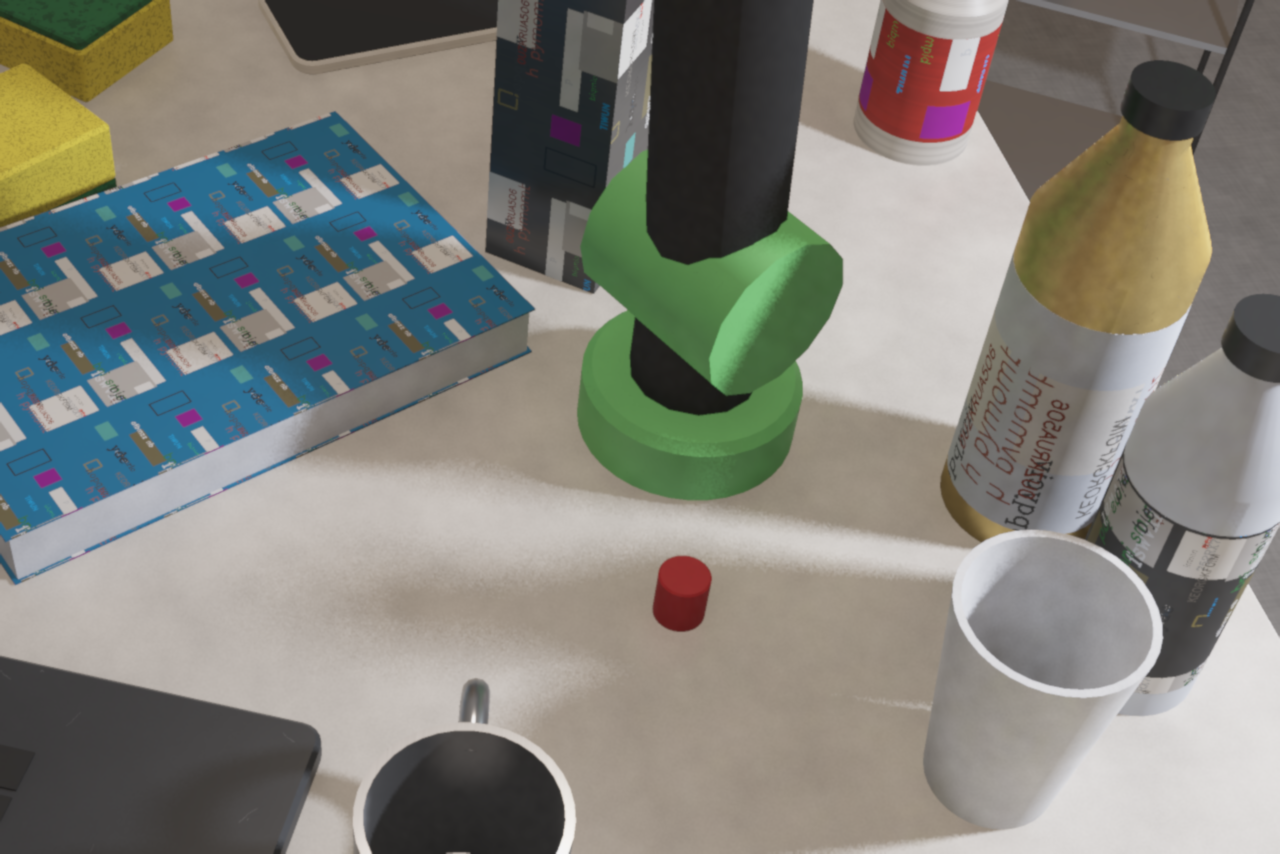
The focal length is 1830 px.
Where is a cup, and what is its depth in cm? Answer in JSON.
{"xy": [1048, 638], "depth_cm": 67.6}
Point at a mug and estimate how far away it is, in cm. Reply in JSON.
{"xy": [464, 791], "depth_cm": 61.6}
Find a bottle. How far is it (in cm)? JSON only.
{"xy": [1085, 317], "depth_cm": 67.8}
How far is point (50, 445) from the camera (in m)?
0.73
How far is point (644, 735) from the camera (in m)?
0.69
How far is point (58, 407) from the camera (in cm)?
74.0
